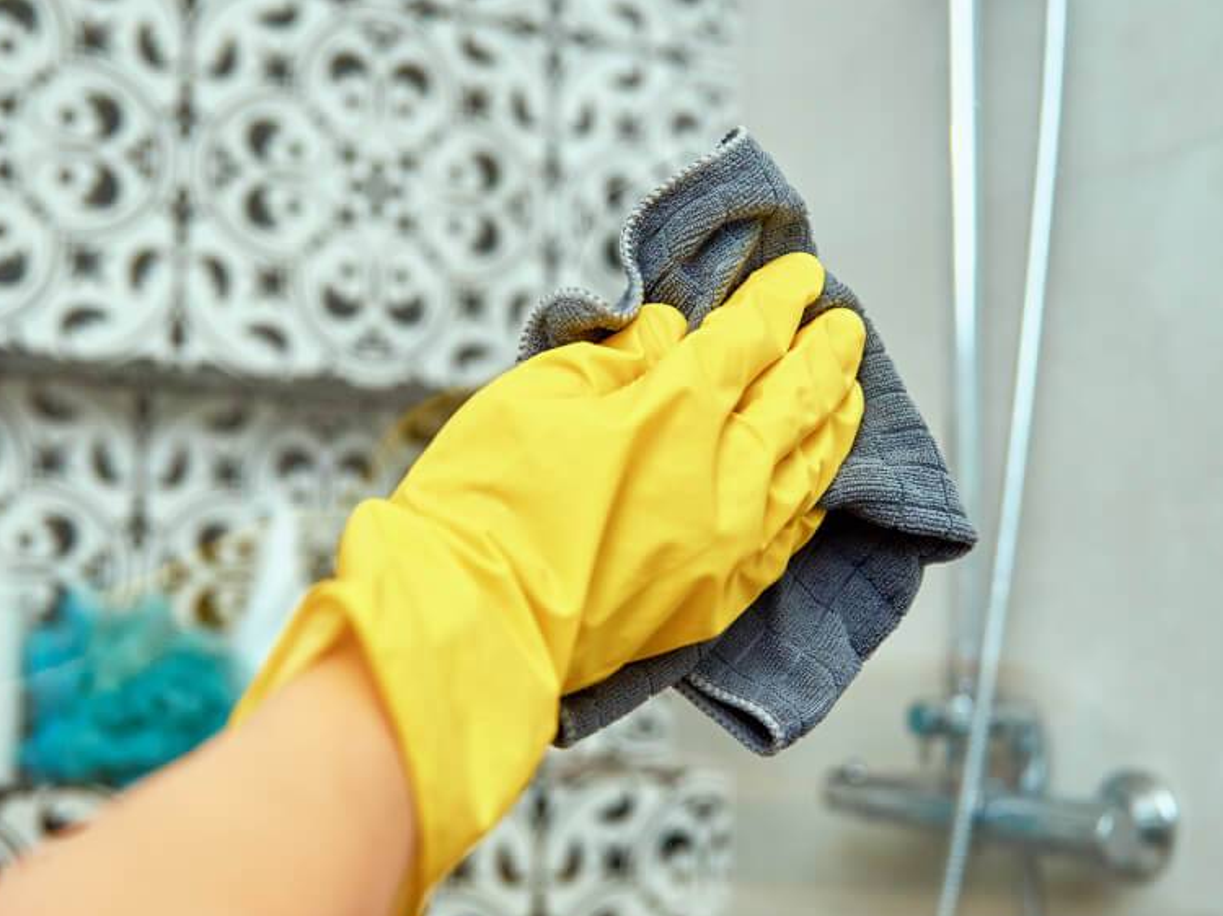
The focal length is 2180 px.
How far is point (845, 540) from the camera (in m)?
0.78
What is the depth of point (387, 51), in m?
1.26
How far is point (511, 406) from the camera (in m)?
0.71
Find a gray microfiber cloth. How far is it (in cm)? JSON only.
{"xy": [858, 506], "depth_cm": 76.5}
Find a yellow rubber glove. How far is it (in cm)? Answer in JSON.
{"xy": [579, 541], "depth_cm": 69.4}
